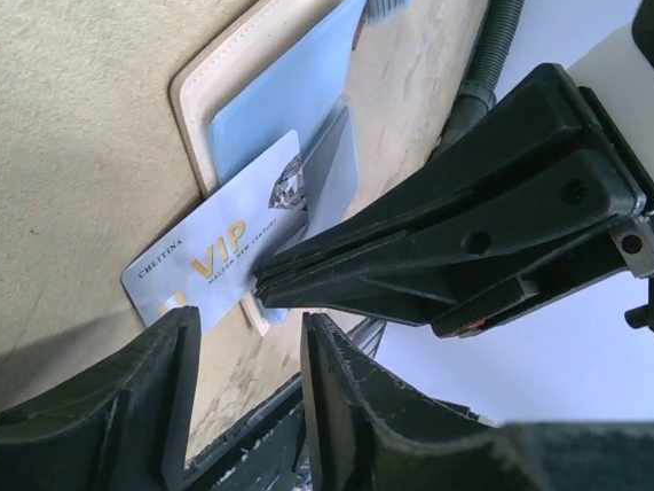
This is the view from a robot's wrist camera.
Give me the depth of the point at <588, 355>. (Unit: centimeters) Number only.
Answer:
74.7
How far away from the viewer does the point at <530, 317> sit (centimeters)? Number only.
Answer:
77.0
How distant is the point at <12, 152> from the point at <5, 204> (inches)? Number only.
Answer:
0.4
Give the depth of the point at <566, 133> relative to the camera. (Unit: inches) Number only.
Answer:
6.5
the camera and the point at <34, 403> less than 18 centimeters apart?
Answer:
Yes
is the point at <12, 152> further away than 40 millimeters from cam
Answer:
Yes
